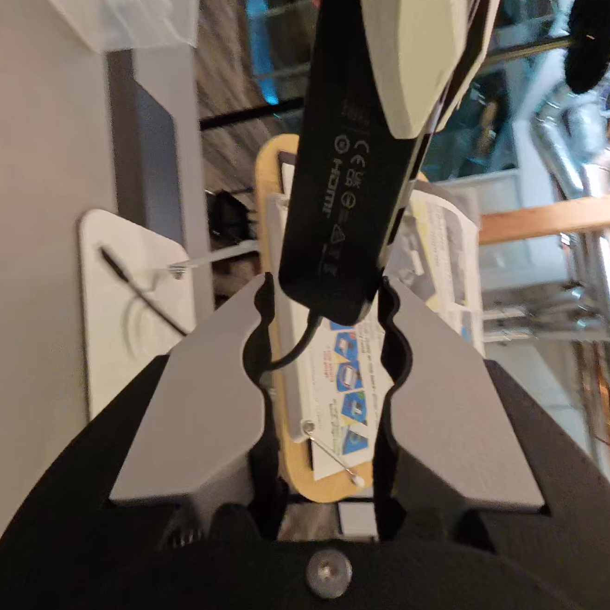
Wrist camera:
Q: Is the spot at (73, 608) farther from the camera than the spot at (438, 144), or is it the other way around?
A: The spot at (438, 144)
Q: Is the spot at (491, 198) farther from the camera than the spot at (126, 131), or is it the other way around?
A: The spot at (491, 198)
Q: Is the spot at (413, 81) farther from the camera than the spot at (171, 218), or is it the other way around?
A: The spot at (171, 218)
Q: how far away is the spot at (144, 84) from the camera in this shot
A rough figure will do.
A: About 46cm
